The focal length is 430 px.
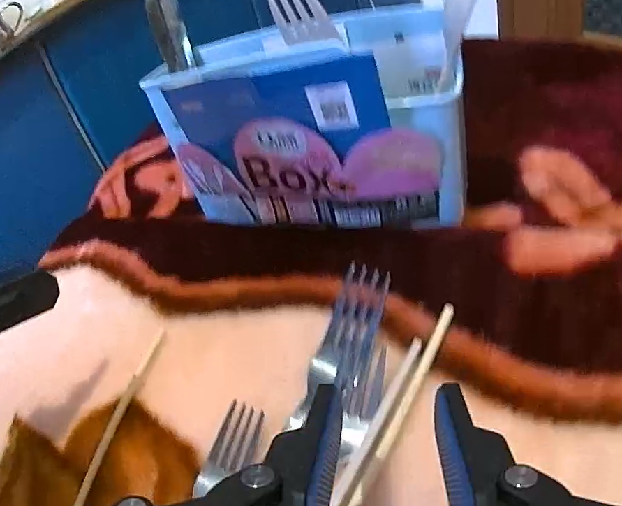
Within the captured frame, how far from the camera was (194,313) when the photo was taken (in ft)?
0.80

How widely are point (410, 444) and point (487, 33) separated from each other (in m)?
1.54

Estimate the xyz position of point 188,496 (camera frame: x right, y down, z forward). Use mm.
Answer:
(-61, 109, 169)

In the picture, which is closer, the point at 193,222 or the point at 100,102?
the point at 193,222

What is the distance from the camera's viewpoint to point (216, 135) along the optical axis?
22.9cm

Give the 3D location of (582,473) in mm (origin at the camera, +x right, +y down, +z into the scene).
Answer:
(102, 85, 125)

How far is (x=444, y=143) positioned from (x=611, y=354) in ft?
0.44

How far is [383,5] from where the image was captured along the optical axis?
1202 millimetres

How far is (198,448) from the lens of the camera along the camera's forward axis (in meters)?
0.19

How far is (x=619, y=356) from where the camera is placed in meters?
0.15

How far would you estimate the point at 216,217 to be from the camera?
0.31 meters

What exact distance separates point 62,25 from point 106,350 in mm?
631

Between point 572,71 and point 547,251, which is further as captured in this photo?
point 572,71

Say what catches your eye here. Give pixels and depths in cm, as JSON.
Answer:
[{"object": "fork", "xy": [301, 12], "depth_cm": 17.8}]

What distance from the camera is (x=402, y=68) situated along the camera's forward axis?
0.24 m

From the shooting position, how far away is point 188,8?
74.6cm

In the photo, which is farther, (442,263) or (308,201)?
(308,201)

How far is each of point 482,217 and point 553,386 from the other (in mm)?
131
